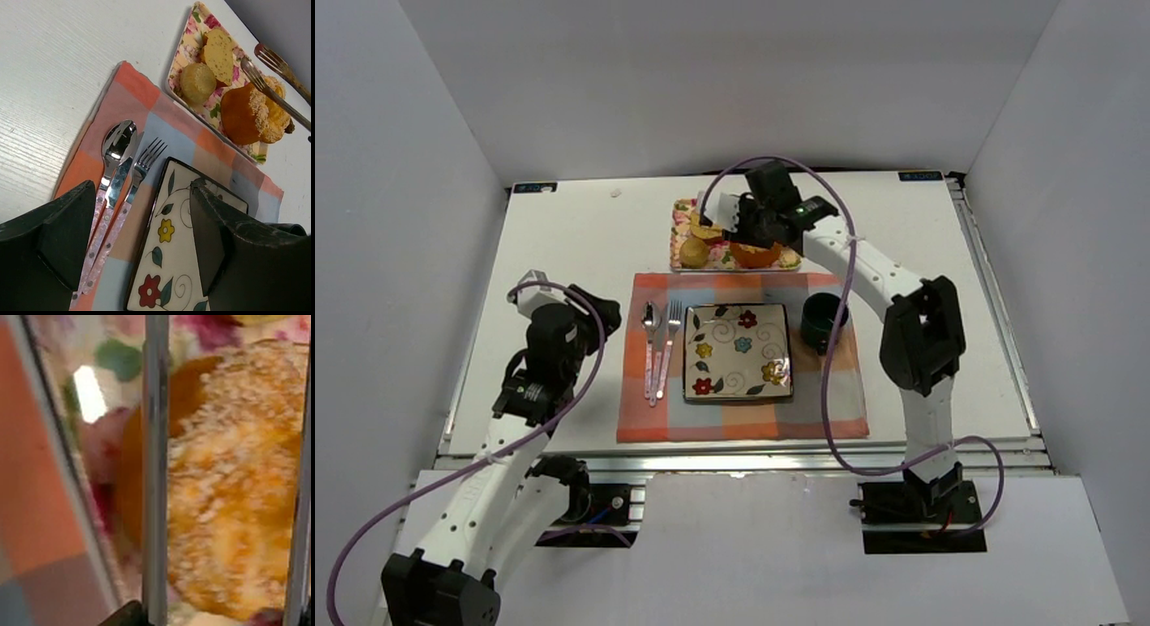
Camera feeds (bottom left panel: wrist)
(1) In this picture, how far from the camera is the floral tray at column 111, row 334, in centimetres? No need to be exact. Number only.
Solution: 29
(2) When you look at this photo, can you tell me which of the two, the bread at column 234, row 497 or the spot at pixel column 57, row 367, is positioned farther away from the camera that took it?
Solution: spot at pixel column 57, row 367
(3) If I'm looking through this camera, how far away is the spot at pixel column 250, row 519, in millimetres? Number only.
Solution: 242
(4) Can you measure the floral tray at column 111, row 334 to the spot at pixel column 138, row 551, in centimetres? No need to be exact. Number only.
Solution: 10
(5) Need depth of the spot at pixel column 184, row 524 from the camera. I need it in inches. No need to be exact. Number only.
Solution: 9
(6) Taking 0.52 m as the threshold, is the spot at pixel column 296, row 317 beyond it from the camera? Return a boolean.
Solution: False
